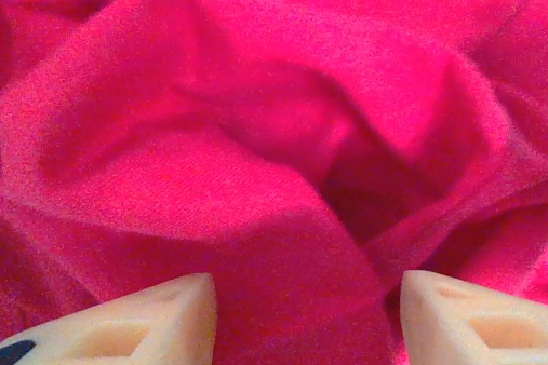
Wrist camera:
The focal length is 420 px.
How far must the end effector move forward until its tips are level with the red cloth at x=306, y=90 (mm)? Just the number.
28
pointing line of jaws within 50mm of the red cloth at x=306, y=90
yes
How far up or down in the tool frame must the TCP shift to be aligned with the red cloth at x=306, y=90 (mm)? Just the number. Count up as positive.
37
